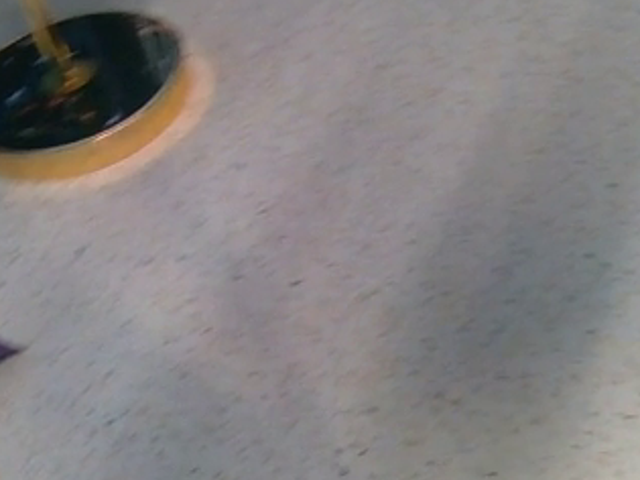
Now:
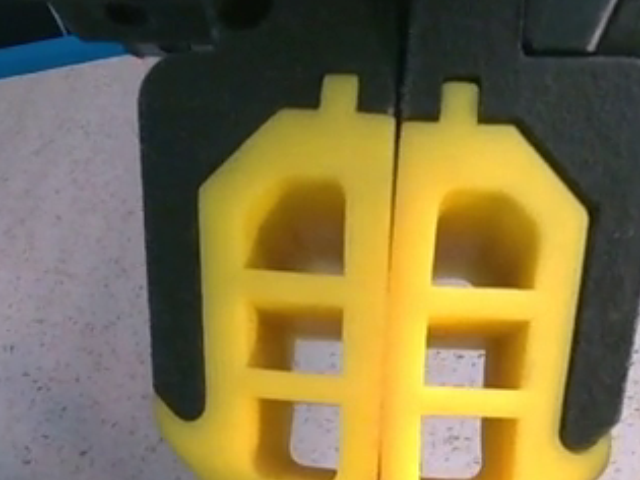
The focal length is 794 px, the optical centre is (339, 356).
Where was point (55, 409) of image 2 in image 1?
[274, 236]
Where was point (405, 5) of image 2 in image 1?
moved
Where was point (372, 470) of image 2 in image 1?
moved
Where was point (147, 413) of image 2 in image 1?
[365, 263]
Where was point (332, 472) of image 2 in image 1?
moved
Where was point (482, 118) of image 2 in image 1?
moved
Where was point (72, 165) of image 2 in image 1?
[331, 6]
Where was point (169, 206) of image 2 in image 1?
moved
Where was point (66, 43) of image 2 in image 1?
out of view
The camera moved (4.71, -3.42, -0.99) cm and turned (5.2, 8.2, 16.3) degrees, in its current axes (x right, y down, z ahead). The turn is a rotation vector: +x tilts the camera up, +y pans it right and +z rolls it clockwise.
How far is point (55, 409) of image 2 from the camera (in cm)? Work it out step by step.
Same point in image 1: (274, 236)
Lens distortion: small
Without the rotation = (274, 236) rotated by (-5.2, -8.2, -16.3) degrees = (138, 346)
Parallax in x = 138 − 55 = 83 px
Pixels from centre = 138 − 339 = -201 px
Depth = (focal length × move right − pixels from centre × move ahead) / parallax = (794 × 4.71 − (-201) × (-0.99)) / 83 = (3739.74 − 198.99) / 83 = 3540.75 / 83 = 42.7 cm
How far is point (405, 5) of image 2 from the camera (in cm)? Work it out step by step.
Same point in image 1: it moved, so can't triangulate
Depth ≈ 7.7 cm
